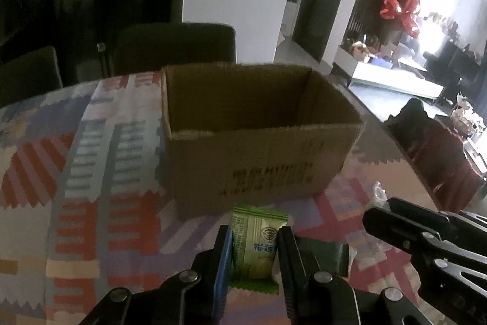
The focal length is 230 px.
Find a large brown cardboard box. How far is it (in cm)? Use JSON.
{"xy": [261, 134], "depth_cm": 21.7}
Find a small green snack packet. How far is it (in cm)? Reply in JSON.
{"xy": [254, 227], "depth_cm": 12.1}
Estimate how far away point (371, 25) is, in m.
2.007
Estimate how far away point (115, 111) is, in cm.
42.6
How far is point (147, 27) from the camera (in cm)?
54.1
